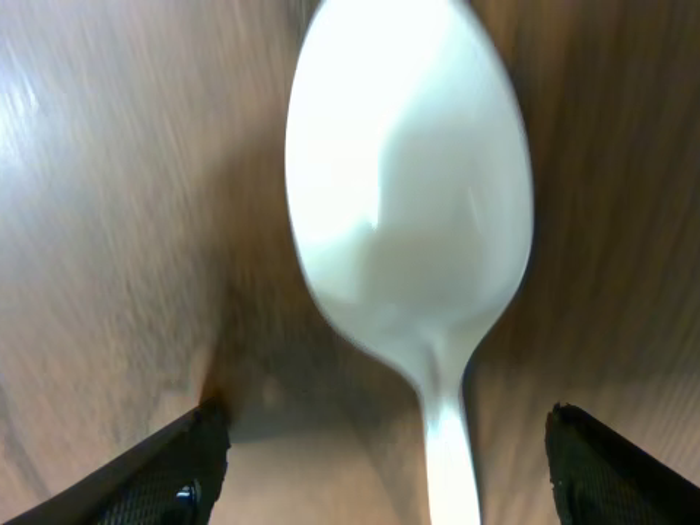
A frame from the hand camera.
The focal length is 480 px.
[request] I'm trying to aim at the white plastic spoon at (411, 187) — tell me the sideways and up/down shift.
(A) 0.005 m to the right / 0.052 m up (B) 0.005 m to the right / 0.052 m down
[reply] A
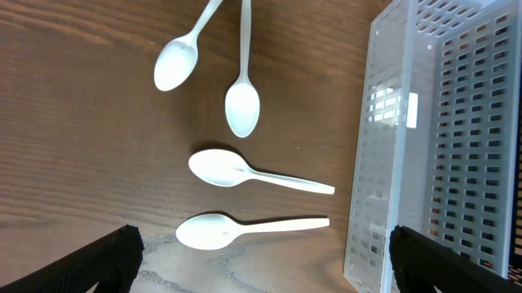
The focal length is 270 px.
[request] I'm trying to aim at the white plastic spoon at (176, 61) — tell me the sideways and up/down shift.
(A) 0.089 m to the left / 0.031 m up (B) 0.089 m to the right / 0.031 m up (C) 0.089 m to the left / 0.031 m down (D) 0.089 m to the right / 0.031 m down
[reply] A
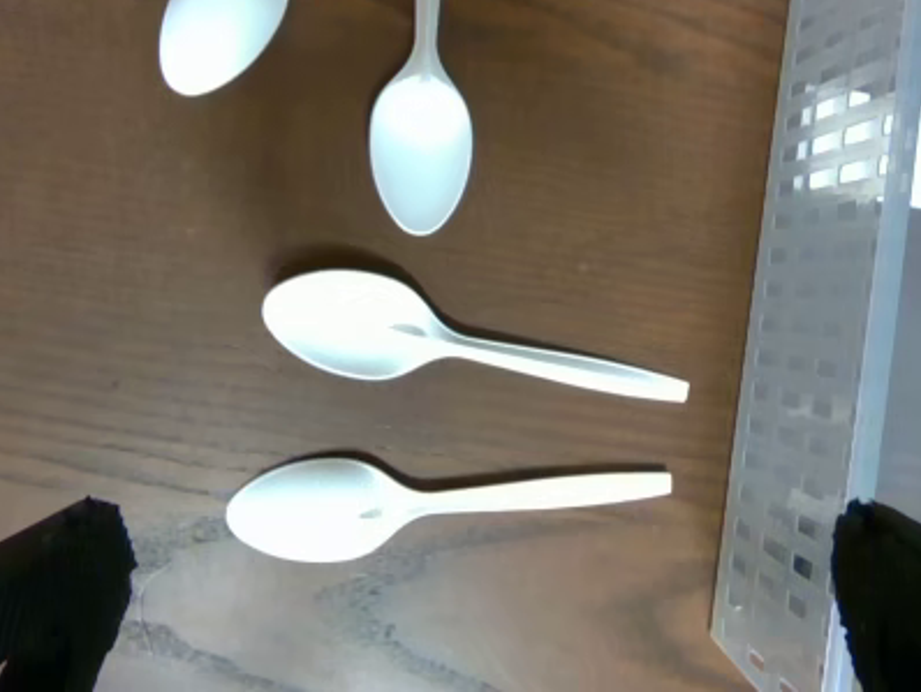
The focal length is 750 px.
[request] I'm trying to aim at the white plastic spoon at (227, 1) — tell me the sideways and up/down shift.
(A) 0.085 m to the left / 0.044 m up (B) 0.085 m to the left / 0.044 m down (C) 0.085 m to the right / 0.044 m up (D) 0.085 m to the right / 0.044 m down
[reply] A
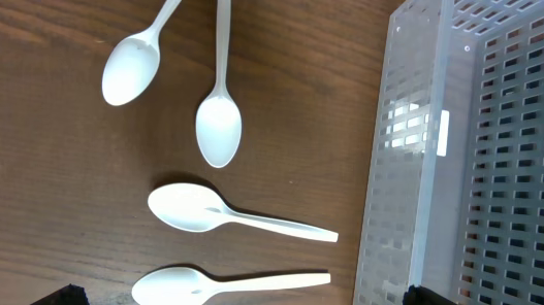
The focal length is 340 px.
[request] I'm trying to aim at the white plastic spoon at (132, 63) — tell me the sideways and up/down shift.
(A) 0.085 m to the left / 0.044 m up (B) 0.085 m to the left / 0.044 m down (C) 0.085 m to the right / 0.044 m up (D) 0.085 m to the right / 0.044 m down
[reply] A
